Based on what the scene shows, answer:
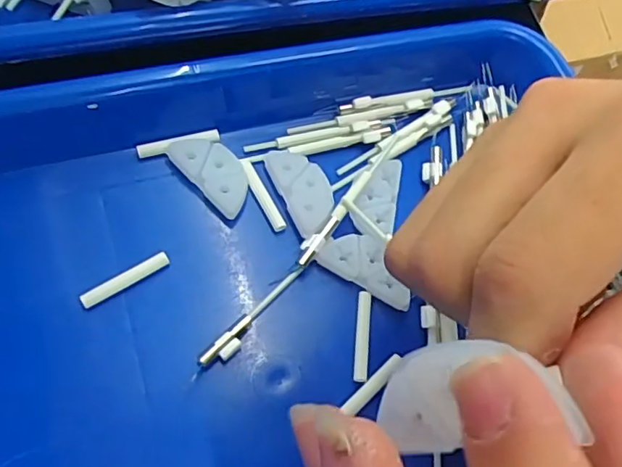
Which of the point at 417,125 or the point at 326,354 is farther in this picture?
the point at 417,125

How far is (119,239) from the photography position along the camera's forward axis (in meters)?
0.214

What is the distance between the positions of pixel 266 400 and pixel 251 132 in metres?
0.112

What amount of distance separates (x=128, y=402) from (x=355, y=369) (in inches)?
3.14

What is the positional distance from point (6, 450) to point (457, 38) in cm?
23.9

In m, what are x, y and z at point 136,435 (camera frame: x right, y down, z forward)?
(-0.058, 0.067, 0.187)

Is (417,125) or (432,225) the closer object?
(432,225)

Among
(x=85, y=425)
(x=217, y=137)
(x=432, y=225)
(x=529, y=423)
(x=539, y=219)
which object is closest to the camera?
(x=529, y=423)

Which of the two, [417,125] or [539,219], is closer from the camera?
[539,219]

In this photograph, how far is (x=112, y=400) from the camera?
0.623 ft

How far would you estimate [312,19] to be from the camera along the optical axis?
9.63 inches

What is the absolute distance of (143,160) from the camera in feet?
0.756

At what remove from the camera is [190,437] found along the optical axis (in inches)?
7.45

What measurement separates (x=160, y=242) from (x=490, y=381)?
158 millimetres

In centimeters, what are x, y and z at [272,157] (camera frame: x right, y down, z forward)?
(-1.6, -3.1, 23.4)

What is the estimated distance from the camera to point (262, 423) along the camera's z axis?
19.4 centimetres

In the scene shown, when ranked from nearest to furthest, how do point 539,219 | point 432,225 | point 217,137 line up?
point 539,219
point 432,225
point 217,137

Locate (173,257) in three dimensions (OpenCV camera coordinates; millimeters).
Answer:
(-52, 9, 213)

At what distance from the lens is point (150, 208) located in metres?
0.223

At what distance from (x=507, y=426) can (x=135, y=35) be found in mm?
206

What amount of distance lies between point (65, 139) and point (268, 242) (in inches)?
3.45

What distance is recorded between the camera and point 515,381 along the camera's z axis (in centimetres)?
8.3

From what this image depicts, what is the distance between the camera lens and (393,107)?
10.11 inches
